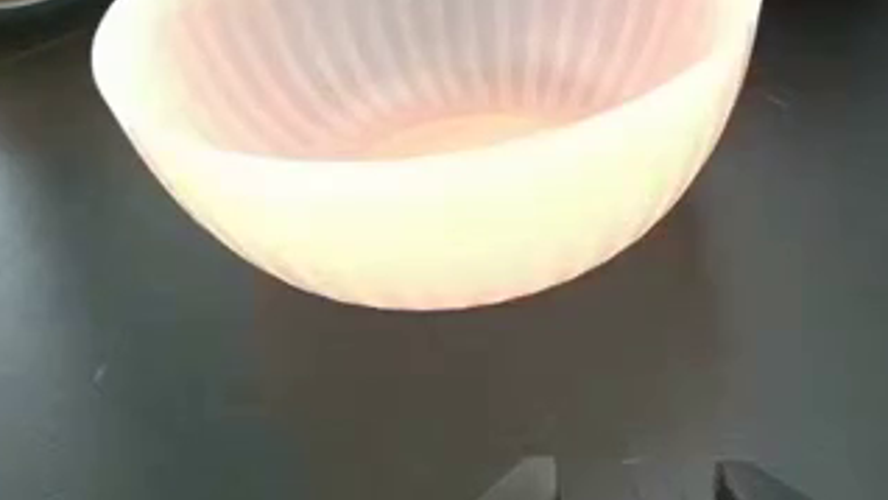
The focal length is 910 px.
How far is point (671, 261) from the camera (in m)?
0.25
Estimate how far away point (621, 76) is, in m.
0.28
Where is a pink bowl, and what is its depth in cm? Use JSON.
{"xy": [437, 76], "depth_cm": 30.1}
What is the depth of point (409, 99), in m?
0.30
